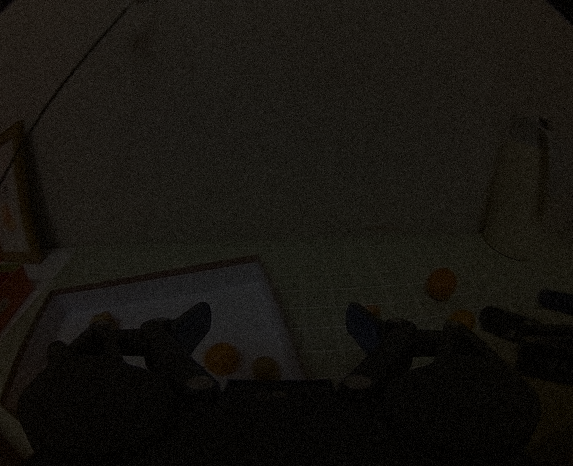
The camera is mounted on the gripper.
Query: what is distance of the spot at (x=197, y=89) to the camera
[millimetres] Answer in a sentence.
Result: Seen from the camera, the spot at (x=197, y=89) lies at a depth of 376mm.
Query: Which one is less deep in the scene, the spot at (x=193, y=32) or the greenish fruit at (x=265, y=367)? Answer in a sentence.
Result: Of the greenish fruit at (x=265, y=367) and the spot at (x=193, y=32), the one nearer the lens is the greenish fruit at (x=265, y=367).
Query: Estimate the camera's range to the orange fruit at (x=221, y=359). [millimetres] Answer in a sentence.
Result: From where the picture was taken, the orange fruit at (x=221, y=359) is about 228mm away.
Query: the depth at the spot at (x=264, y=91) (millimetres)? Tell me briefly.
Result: The camera depth at the spot at (x=264, y=91) is 380mm.
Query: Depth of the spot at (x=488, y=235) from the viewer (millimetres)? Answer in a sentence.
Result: From the look of it, the spot at (x=488, y=235) is 419mm from the camera.
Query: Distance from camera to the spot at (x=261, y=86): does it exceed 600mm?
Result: No.
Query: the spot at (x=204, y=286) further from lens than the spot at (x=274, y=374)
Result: Yes.
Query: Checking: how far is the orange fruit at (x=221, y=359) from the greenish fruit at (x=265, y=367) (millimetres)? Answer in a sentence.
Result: A string stretched from the orange fruit at (x=221, y=359) to the greenish fruit at (x=265, y=367) would measure 43mm.
